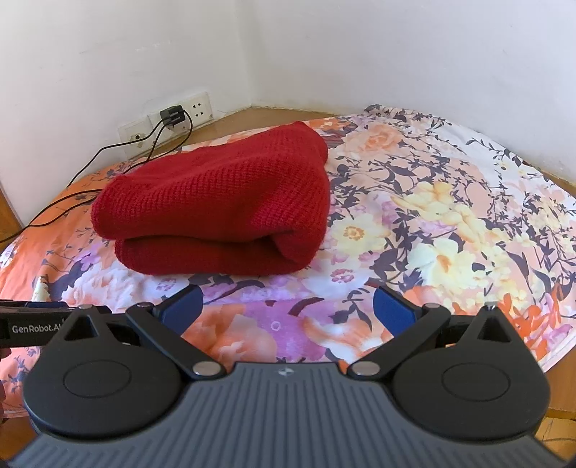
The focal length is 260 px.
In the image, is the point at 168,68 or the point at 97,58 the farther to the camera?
the point at 168,68

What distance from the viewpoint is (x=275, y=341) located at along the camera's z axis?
193mm

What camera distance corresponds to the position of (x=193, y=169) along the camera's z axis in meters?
0.248

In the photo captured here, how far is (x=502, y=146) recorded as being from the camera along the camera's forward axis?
372 mm

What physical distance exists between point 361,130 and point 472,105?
0.240m

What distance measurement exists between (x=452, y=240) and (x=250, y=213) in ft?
0.638

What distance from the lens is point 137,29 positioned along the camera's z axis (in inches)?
17.93

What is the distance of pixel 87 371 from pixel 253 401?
1.62 inches

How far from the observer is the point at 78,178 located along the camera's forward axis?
49.9cm

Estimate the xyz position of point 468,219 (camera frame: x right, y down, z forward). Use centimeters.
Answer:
(21.0, -0.7, 25.9)

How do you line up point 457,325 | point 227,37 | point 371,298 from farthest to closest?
point 227,37 > point 371,298 > point 457,325

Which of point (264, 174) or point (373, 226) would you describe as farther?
point (373, 226)

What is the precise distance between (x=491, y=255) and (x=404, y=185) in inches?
6.01

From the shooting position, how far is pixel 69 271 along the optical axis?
0.908ft

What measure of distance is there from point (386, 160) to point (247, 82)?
23.18 inches

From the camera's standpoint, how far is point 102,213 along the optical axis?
0.624 ft

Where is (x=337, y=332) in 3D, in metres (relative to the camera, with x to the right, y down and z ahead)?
(0.038, 0.079, 0.186)

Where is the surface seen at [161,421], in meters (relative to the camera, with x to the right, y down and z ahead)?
(-0.024, 0.037, 0.037)

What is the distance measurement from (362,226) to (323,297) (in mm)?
102

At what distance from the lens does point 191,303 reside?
0.375 feet

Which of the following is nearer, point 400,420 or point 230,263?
point 400,420

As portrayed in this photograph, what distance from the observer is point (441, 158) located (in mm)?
371

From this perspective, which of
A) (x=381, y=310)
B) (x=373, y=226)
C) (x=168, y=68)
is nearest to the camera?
(x=381, y=310)
